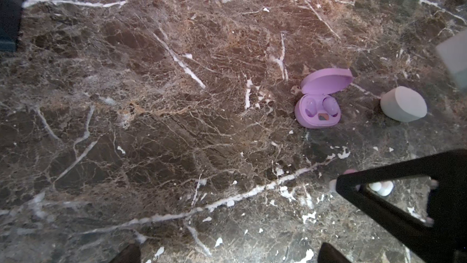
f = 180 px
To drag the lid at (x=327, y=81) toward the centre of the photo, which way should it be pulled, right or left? left
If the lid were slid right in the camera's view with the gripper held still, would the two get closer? no
